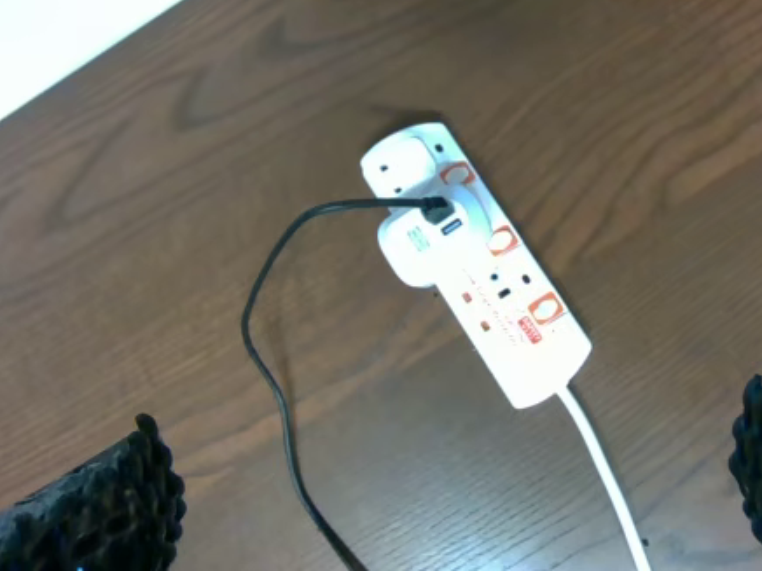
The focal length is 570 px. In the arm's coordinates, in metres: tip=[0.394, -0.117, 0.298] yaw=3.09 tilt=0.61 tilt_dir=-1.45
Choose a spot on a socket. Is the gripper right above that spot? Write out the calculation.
Socket: at (458, 250)
Where the gripper would land: (492, 380)
Gap right in the image ≈ -0.017 m
Gap up in the image ≈ 0.081 m
Image right, in the arm's axes = (cos(yaw), sin(yaw)) = (cos(3.09), sin(3.09)) = (-0.999, 0.052)
Image up, in the arm's axes = (-sin(yaw), cos(yaw)) = (-0.052, -0.999)
Move = gap right × image right + gap up × image up = -0.017 × (-0.999, 0.052) + 0.081 × (-0.052, -0.999) = (0.013, -0.082) m
Target = tip + move = (0.394, -0.117) + (0.013, -0.082) = (0.407, -0.199) m
Length of the move = √(0.013² + (-0.082)²) = 0.083 m
Lined up (within 0.02 m)? 0.083 ≥ 0.02, so no
